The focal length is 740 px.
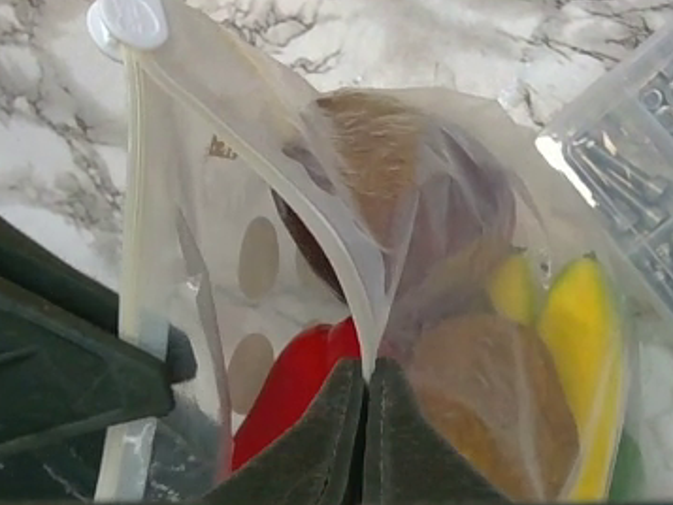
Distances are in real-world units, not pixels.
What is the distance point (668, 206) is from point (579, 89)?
2.88 inches

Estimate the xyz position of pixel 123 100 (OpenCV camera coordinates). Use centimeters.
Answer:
(-13.1, -9.3, 47.3)

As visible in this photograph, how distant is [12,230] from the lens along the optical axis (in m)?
0.214

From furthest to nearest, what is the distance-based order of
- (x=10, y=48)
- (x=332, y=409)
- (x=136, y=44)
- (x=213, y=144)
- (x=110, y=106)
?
(x=10, y=48) → (x=110, y=106) → (x=213, y=144) → (x=136, y=44) → (x=332, y=409)

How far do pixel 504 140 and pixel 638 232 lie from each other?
0.080 metres

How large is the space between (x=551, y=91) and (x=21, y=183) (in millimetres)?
343

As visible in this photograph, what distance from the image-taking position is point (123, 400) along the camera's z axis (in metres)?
0.191

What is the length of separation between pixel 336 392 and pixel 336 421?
0.015 meters

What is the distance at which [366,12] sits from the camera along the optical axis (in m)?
0.408

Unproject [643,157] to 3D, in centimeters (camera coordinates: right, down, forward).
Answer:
(14.4, -4.5, 33.7)

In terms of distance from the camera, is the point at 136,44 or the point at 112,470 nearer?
the point at 136,44

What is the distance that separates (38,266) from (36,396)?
35mm

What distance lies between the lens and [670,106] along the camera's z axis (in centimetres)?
33.4

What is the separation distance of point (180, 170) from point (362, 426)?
0.312 feet

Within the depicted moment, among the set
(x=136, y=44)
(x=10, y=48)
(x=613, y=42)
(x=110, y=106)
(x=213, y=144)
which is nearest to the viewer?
(x=136, y=44)

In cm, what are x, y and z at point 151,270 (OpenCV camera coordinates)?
(-4.5, 0.5, 18.7)

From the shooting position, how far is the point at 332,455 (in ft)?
0.312

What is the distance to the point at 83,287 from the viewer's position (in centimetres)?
20.5

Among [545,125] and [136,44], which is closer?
[136,44]

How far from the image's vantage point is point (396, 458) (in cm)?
9.2

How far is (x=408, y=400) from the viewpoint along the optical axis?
119mm

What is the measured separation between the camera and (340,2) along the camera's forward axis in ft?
1.362

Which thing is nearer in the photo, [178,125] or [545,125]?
[178,125]
